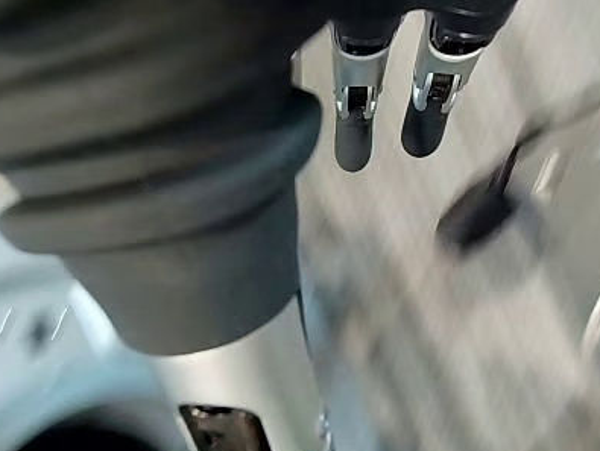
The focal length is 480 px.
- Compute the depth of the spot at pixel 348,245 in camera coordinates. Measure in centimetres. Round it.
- About 61 centimetres
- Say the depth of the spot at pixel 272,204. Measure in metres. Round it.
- About 0.06 metres
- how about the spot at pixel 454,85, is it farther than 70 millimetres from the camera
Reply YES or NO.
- YES
